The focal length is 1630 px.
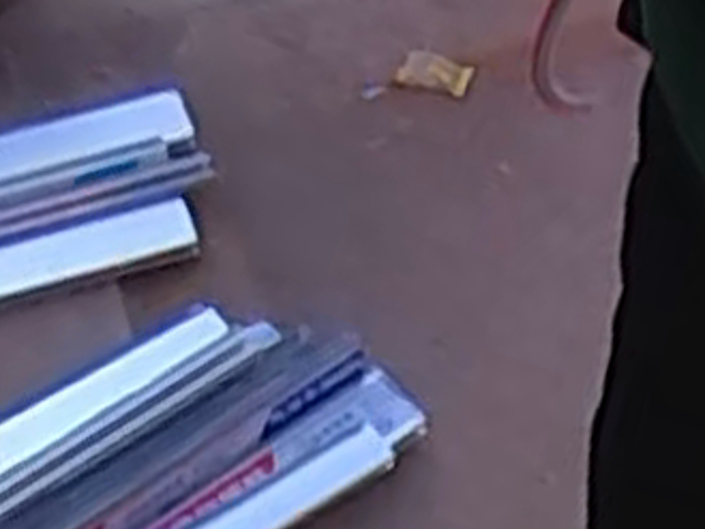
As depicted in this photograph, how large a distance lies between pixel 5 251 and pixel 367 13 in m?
0.476

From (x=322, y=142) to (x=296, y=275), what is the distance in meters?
0.181

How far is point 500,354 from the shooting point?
4.759 ft

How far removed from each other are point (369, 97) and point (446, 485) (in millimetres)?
454

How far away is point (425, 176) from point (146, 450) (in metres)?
0.418

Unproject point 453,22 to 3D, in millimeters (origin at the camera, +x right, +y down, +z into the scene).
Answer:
(102, -250, 1707)

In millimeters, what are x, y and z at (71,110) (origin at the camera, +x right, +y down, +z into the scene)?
(-278, -154, 1596)

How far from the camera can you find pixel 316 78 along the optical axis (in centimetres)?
167.6

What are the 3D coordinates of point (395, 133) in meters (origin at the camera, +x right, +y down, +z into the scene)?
(0.041, -0.130, 1.631)

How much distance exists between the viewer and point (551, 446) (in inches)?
54.88

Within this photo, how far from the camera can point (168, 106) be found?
1600mm

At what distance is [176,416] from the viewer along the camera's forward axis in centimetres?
135.8

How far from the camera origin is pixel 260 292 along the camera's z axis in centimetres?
148.8

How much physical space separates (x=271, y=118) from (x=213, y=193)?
0.405 ft

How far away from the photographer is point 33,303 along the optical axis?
1494 mm

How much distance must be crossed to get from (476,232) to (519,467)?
24.4 centimetres

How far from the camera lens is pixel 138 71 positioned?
1.662 m

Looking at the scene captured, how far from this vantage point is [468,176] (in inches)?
61.97
